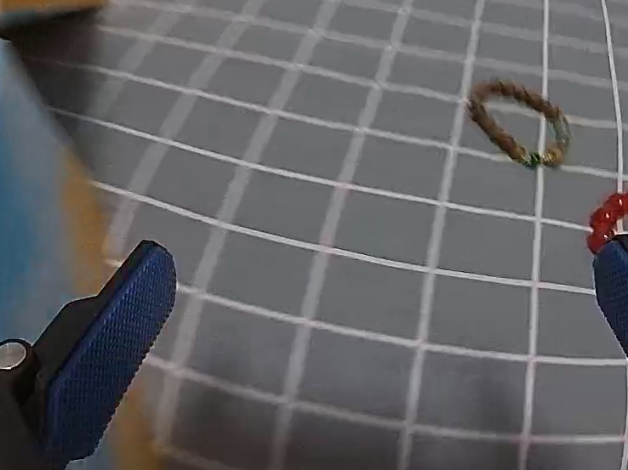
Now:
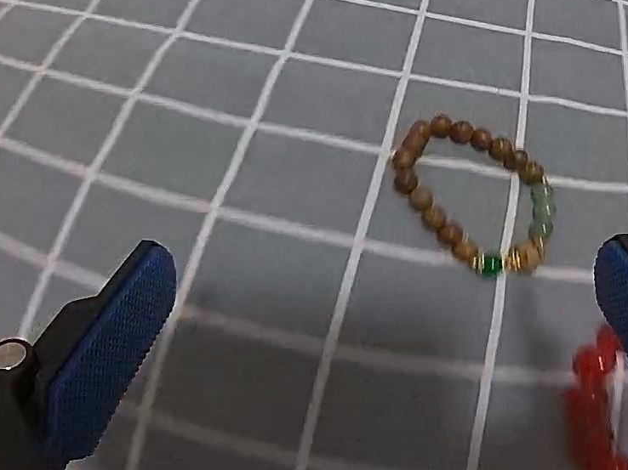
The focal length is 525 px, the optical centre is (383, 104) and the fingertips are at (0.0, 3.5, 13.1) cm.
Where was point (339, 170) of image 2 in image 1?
[435, 109]
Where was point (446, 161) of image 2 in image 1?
[499, 106]
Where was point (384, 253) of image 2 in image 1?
[468, 153]
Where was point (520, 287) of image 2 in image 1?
[553, 178]
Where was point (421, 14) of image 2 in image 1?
[476, 26]
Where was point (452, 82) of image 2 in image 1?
[500, 62]
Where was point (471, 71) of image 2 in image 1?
[511, 57]
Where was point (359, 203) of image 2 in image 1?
[449, 127]
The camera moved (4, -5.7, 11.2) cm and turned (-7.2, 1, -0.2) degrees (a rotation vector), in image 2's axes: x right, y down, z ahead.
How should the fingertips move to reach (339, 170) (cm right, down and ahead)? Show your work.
Same point in image 1: (435, 109)
Lens distortion: small
With the camera's turn undone = (435, 109) rotated by (7.2, -1, 0.2) degrees = (426, 43)
Parallax in y = 43 − 170 = -127 px
Pixels from centre = 43 − 104 = -61 px
Depth = (focal length × move down − pixels from centre × move ahead) ÷ parallax = (525 × (-5.7) − (-61) × 11.2) ÷ (-127) = (-2992.5 − (-683.2)) ÷ (-127) = -2309.3 ÷ (-127) = 18.2 cm
Right of the camera = (x − centre x) × depth ÷ focal length = (339 − 383) × 18.2 ÷ 525 = -1.5 cm
Down from the camera = (y − centre y) × depth ÷ focal length = (170 − 104) × 18.2 ÷ 525 = 2.3 cm
From the fingertips = (right, down, depth) − fingertips = (-1.5, 2.3, 18.2) − (0.0, 3.5, 13.1) = (-1.5, -1.2, 5.1) cm
Is that point where the fingertips would close? no
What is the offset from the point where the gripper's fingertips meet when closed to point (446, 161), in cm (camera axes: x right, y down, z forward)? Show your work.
Same point in image 1: (499, 106)
Lens distortion: small
With the camera's turn undone = (499, 106) rotated by (7.2, -1, 0.2) degrees = (490, 40)
Parallax in y = 40 − 161 = -121 px
Pixels from centre = 40 − 104 = -64 px
Depth = (focal length × move down − pixels from centre × move ahead) ÷ parallax = (525 × (-5.7) − (-64) × 11.2) ÷ (-121) = (-2992.5 − (-716.8)) ÷ (-121) = -2275.7 ÷ (-121) = 18.8 cm
Right of the camera = (x − centre x) × depth ÷ focal length = (446 − 383) × 18.8 ÷ 525 = 2.3 cm
Down from the camera = (y − centre y) × depth ÷ focal length = (161 − 104) × 18.8 ÷ 525 = 2.0 cm
From the fingertips = (right, down, depth) − fingertips = (2.3, 2.0, 18.8) − (0.0, 3.5, 13.1) = (2.3, -1.5, 5.7) cm
Is that point where the fingertips would close? no
